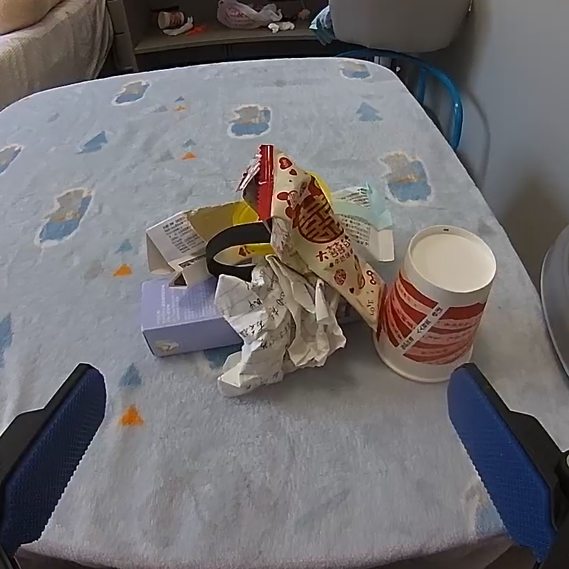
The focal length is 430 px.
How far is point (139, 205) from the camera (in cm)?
39.2
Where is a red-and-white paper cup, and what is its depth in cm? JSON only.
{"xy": [433, 306], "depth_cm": 21.5}
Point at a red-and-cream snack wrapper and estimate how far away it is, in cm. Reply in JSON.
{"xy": [283, 193], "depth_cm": 21.3}
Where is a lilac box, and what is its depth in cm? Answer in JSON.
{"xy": [179, 318], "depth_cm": 25.8}
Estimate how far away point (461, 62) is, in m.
0.976
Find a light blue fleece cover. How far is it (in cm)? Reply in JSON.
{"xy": [15, 277], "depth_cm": 33.1}
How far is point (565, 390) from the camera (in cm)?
23.6
